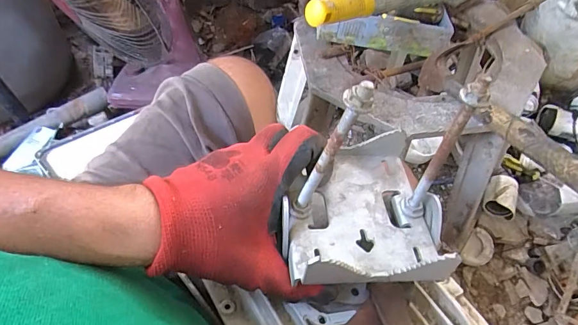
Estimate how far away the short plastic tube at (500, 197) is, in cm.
83.5
